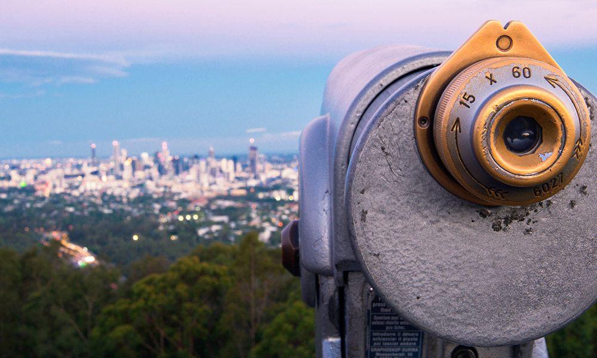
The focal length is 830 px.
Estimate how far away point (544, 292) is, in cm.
45.5
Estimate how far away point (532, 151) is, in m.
0.398
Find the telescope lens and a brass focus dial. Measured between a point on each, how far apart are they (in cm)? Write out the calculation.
Telescope lens: pixel (522, 135), depth ~ 39.7 cm
Brass focus dial: pixel (505, 125), depth ~ 39.6 cm
Offset across the image ~ 0.9 cm
Depth offset = 39.7 - 39.6 = 0.1 cm
Straight-line distance = sqrt(offset across the image**2 + depth offset**2) = sqrt(0.9**2 + 0.1**2) = 0.9 cm
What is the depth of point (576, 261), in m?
0.452
